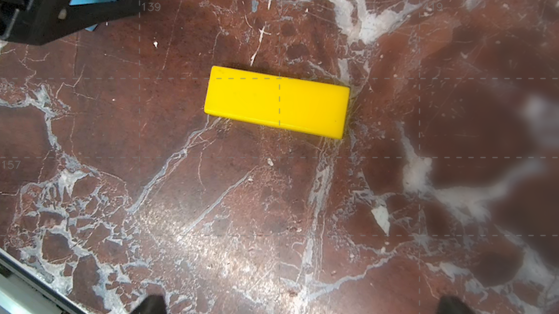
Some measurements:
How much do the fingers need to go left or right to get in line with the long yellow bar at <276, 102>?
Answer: 1.7 cm to the left
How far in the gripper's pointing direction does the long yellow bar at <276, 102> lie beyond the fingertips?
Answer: Around 12.5 cm
